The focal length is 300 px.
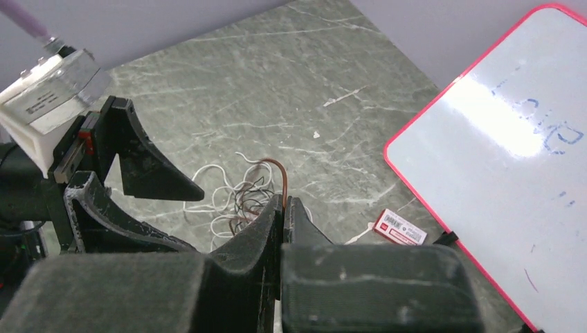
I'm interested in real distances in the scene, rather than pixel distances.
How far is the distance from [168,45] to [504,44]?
59.4cm

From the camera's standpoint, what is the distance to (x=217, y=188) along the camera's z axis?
47.2 cm

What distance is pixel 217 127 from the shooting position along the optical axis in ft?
1.71

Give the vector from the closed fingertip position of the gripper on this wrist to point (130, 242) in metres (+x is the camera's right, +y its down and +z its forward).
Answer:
(-0.114, 0.036, 0.062)

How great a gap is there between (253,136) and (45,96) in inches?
14.27

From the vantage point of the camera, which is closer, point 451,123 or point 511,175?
point 511,175

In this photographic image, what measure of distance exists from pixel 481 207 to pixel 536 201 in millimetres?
62

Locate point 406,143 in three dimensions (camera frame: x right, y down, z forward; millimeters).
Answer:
(171, -35, 476)

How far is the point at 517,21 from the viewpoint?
1.395 feet

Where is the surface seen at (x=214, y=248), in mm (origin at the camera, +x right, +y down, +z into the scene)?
(-122, 120, 431)

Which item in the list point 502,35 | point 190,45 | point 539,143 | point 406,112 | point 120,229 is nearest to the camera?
point 120,229

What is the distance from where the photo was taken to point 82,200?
17.4cm

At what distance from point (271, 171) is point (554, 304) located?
1.359 ft

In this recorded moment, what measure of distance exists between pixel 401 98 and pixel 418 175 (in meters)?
0.18

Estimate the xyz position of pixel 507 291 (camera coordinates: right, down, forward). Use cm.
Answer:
(27.6, 16.7, 39.4)

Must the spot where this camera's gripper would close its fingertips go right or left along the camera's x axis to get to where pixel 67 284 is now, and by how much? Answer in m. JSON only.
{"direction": "left", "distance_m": 0.018}

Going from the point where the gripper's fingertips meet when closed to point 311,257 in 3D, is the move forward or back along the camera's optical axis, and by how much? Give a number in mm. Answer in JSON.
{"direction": "back", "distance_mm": 116}

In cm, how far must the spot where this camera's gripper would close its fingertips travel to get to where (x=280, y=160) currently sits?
35.3

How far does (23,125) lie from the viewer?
0.17 meters

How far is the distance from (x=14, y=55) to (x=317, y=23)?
21.30 inches

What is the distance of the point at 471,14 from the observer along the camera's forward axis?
475 mm

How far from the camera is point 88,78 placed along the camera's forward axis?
0.17 meters

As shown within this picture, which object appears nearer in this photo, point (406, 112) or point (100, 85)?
point (100, 85)

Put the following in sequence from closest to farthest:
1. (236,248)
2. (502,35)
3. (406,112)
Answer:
1. (236,248)
2. (502,35)
3. (406,112)

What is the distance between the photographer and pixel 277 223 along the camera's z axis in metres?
0.10

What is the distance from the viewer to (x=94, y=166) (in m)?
0.23

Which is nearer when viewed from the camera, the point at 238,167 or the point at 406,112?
the point at 238,167
